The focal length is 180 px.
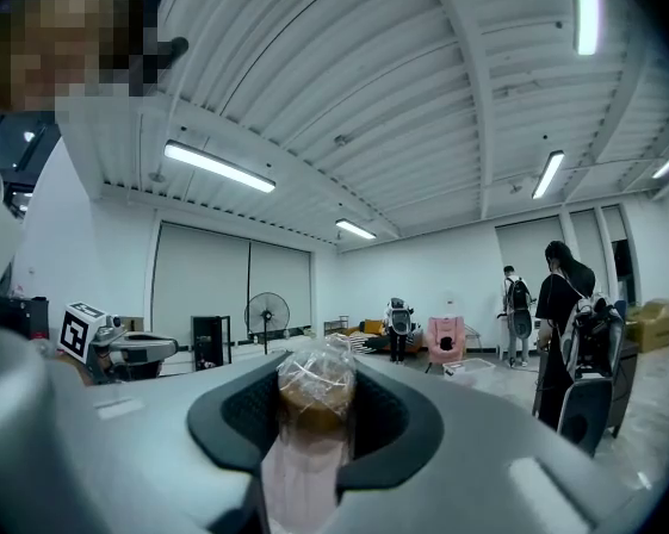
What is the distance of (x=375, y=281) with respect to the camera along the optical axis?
4816 millimetres

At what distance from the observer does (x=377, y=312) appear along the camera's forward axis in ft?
15.27

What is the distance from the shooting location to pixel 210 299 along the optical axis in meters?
2.89

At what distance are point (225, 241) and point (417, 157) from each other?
359.2 cm

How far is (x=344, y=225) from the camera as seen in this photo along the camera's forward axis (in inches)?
119.34

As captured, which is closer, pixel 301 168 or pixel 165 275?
pixel 301 168

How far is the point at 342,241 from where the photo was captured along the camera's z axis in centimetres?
520.5

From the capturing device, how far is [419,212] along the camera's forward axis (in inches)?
134.85

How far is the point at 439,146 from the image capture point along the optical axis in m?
1.72

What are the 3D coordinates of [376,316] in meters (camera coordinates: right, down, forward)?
(1.119, 1.313, 4.654)

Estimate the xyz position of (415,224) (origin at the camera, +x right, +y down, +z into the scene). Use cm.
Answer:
(192.2, -100.2, 404.9)

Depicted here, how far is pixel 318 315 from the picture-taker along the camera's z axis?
4.65 meters

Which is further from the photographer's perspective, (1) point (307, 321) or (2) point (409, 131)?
(1) point (307, 321)

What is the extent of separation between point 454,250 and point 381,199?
2166 millimetres

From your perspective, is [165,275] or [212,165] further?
[165,275]

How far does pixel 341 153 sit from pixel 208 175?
1.78m

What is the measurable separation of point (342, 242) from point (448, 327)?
139.61 inches

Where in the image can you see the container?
(315, 408)
